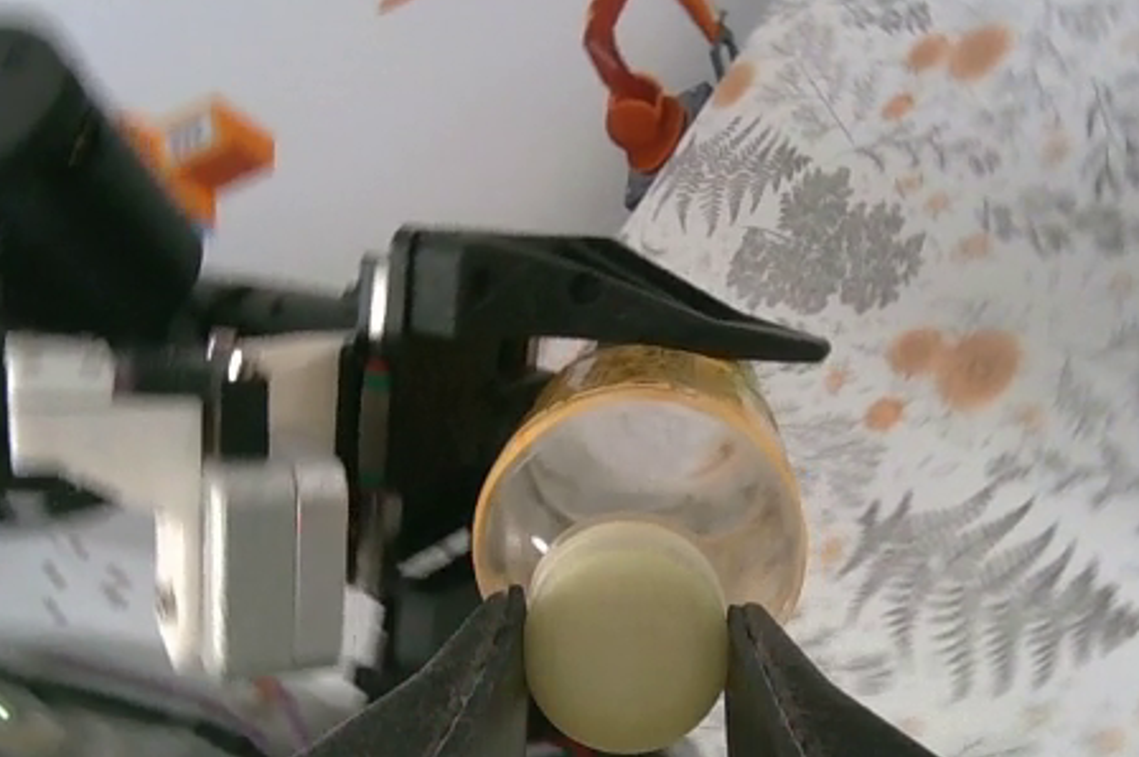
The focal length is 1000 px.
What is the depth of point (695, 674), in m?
0.140
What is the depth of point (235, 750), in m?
0.851
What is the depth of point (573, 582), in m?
0.137
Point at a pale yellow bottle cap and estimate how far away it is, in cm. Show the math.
Position in the image: (629, 613)
Edges: (625, 522), (625, 753)
Span in the image = 753 - 522 = 231 px
True span ≈ 3.3 cm
Distance = focal length × true span / span in the image = 1000 × 3.3 / 231 = 14.3 cm
